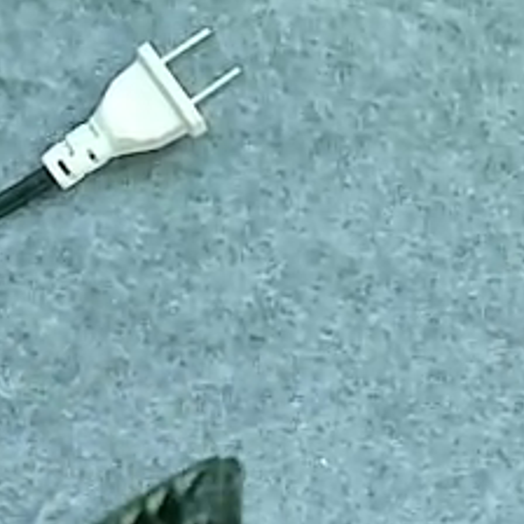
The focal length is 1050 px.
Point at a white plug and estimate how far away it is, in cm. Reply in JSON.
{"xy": [146, 111], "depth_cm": 25.2}
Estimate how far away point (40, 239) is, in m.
0.258
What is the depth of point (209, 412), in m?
0.267
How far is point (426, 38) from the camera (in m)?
0.281
